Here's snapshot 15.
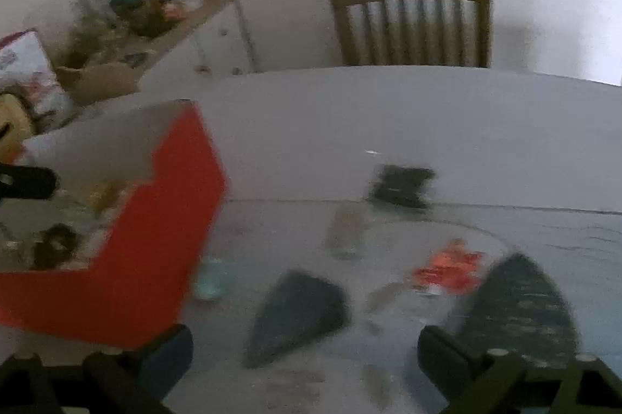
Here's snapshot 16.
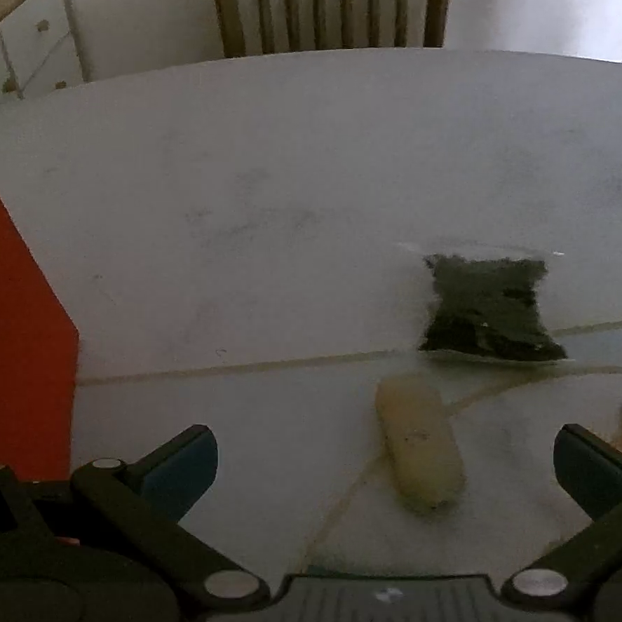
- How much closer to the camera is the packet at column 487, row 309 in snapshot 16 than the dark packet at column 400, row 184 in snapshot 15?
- 6 inches
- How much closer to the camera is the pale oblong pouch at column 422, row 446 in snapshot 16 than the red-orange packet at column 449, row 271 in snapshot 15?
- 4 inches
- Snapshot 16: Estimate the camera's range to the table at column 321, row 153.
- approx. 12 inches
